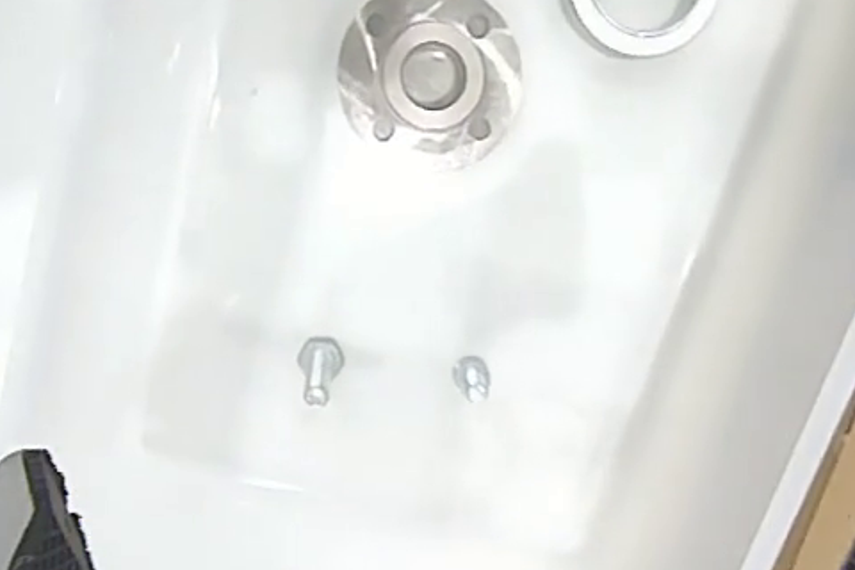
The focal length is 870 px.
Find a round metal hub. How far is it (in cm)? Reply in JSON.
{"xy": [430, 77], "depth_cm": 25.1}
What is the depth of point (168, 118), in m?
0.260
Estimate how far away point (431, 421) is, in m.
0.306
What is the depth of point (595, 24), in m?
0.256
